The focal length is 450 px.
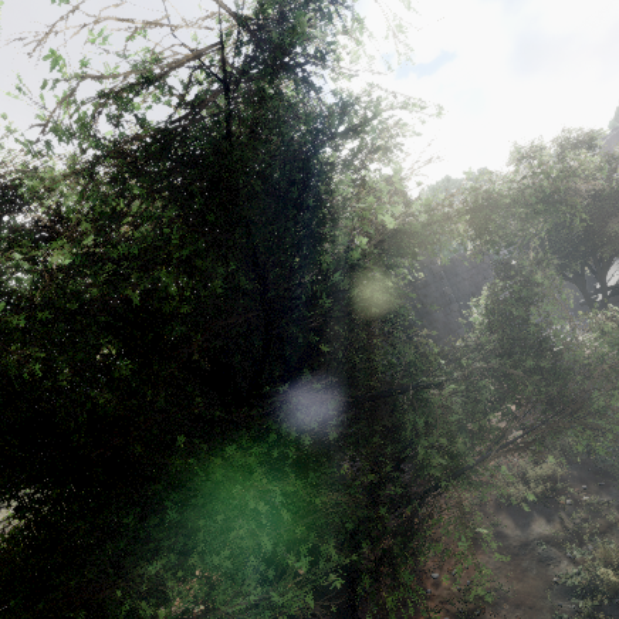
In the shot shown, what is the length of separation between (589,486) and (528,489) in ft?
3.38

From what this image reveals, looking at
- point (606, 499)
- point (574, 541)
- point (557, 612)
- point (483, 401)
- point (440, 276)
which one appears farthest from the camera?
point (440, 276)

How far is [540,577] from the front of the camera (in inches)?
244

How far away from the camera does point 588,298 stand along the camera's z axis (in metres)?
15.7

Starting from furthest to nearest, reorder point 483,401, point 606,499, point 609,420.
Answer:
point 606,499
point 483,401
point 609,420

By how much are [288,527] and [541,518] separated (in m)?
5.88

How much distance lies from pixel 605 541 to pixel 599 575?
25.7 inches

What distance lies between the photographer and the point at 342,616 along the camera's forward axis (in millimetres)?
4206

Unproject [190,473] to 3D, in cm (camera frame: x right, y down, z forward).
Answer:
(-74, 106, 292)

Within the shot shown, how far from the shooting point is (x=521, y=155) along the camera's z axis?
14.6 meters

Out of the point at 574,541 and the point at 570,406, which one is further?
the point at 574,541

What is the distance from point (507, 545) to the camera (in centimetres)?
692

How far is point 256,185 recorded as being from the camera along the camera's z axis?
88.6 inches

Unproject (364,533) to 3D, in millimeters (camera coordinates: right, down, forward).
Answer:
(415, 1660, 3210)

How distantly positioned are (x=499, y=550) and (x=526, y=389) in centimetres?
496

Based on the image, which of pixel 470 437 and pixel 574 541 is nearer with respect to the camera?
pixel 470 437

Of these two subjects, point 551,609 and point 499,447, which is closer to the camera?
point 499,447

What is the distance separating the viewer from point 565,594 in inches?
229

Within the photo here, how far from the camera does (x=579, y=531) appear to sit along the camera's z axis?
21.8ft

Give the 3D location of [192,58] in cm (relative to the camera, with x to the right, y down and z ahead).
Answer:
(-44, -97, 191)

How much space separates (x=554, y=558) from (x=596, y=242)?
1153cm

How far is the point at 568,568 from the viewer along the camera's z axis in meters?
6.18

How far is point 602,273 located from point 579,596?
13.2 metres
